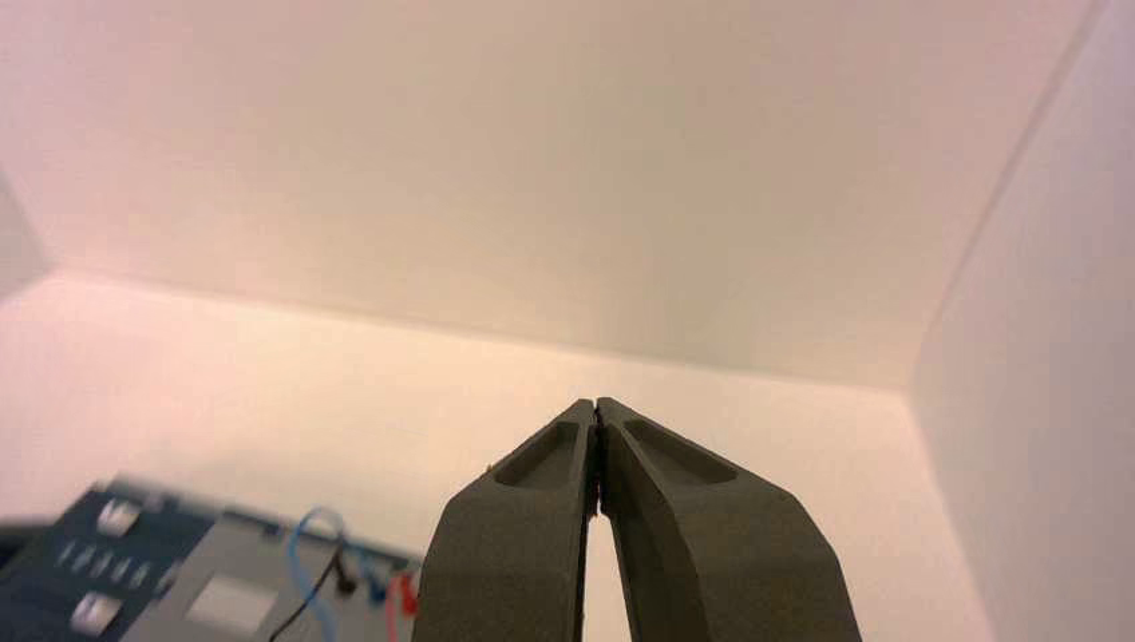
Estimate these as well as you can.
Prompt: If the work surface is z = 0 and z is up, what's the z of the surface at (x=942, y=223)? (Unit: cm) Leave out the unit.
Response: 20.3

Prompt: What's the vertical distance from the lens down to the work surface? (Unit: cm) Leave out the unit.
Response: 44.9

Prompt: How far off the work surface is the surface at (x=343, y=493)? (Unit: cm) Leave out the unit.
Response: 0.0

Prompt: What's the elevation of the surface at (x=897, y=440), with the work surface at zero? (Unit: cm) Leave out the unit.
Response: 0.0

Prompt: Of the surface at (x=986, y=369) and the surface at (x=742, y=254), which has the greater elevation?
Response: surface at (x=742, y=254)

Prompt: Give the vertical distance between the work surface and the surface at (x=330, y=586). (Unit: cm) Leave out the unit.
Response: 8.7

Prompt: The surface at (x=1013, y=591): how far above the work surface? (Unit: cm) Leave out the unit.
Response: 2.1

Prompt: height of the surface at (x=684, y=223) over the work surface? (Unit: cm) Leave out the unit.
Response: 17.6

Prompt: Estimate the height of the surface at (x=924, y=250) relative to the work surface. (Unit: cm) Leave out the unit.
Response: 17.5

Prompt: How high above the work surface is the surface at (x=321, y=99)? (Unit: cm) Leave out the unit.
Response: 26.7

